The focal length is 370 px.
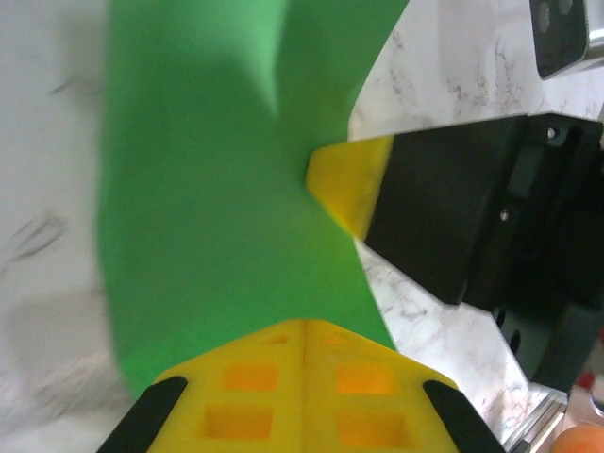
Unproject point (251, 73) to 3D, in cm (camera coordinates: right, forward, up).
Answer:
(-1.6, 11.9, 4.9)

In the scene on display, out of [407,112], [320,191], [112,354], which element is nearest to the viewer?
[112,354]

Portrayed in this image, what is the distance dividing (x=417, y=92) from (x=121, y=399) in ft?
0.57

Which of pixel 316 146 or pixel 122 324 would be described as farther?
pixel 316 146

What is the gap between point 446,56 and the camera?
18.7 cm

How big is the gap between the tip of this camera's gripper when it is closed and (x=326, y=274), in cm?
6.7

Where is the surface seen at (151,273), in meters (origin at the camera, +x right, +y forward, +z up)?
(-0.045, 0.111, -0.015)

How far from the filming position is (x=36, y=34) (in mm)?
83

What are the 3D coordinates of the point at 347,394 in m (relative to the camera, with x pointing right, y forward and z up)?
(0.008, 0.060, -0.028)

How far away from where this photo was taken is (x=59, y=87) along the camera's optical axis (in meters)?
0.09

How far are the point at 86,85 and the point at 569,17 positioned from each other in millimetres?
146

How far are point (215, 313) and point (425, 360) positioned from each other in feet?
0.55

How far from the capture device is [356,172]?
0.12 meters

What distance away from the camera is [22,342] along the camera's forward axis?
0.09 meters

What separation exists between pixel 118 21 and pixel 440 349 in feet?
0.83

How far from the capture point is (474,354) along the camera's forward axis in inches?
11.59

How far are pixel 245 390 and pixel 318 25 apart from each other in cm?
12.2

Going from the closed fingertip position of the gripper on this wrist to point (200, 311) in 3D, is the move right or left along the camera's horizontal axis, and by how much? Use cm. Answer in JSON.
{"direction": "left", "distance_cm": 3.5}

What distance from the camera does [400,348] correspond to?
0.711ft

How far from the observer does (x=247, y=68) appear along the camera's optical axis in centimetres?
11.8

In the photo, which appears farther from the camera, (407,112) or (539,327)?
(407,112)

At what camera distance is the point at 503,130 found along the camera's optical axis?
0.330 ft

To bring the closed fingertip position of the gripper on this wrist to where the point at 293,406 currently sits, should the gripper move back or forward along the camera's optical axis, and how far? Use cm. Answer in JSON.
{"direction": "back", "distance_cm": 3.7}

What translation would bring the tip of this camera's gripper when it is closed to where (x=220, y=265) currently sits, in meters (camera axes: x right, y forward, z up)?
(-0.028, 0.031, 0.016)

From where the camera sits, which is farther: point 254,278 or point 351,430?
point 254,278

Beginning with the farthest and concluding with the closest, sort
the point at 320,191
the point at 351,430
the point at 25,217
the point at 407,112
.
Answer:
the point at 407,112 > the point at 320,191 > the point at 25,217 > the point at 351,430

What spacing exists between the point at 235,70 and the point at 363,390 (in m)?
0.10
